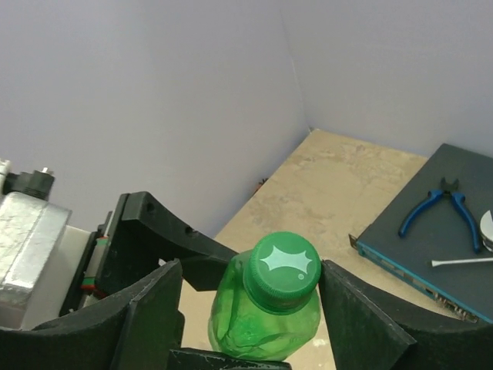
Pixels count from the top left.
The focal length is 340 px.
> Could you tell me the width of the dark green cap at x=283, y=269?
The dark green cap at x=283, y=269: about 2.8 centimeters.
